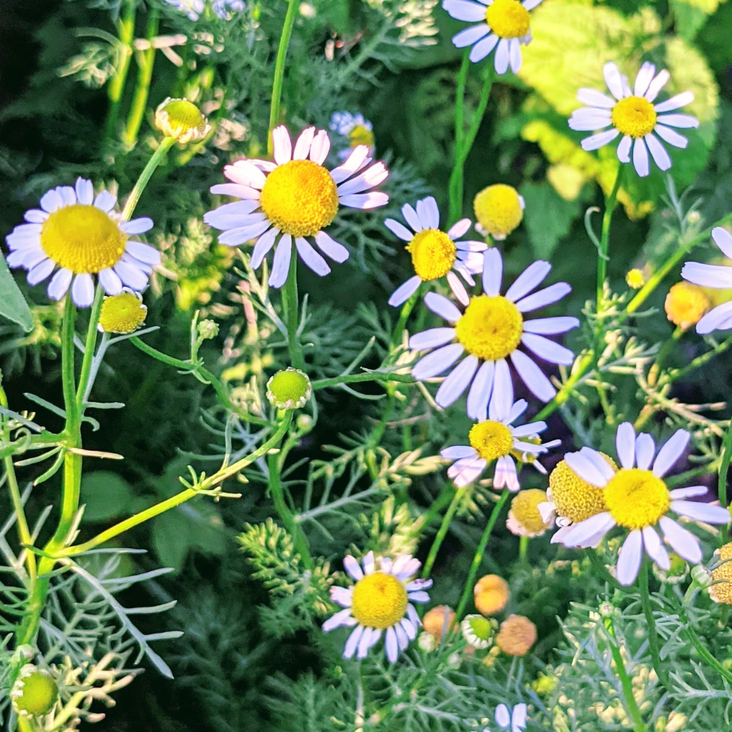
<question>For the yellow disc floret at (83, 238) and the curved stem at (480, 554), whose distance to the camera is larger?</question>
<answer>The curved stem.</answer>
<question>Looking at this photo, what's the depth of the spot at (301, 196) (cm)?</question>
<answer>12.9 cm.</answer>
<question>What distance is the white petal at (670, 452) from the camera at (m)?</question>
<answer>0.121 m.</answer>
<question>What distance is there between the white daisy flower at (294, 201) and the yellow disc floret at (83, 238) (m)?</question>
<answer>0.025 m.</answer>
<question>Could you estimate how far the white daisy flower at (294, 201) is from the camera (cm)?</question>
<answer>12.9 cm.</answer>
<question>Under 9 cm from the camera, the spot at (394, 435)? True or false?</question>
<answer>False.</answer>
